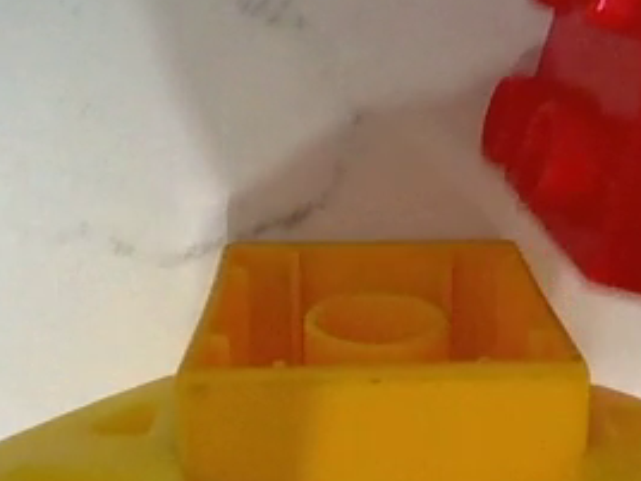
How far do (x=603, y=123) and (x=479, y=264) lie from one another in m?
0.027

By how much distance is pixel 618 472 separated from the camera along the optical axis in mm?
74

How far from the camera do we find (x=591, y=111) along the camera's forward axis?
0.075 m

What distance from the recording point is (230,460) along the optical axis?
0.073 meters

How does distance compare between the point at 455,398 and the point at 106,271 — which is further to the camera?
the point at 106,271

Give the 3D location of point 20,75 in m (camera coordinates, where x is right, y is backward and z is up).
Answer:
(-0.031, -0.096, 0.017)

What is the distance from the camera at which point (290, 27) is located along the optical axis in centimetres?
9.5

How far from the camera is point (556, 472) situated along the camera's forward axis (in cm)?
7.3

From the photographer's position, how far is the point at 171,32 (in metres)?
0.095

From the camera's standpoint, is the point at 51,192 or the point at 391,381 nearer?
the point at 391,381

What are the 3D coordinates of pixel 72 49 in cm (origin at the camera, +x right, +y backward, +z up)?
(-2.5, -9.6, 2.0)

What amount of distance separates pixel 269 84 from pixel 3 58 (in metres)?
0.027

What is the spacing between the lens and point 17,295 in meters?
0.104

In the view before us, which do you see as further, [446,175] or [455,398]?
[446,175]

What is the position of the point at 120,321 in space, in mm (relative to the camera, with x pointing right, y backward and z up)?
(-22, -105, -9)

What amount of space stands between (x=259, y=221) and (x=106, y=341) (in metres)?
0.022

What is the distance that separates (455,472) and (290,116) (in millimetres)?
42

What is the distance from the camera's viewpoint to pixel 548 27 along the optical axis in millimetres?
96

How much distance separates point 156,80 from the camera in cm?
9.7
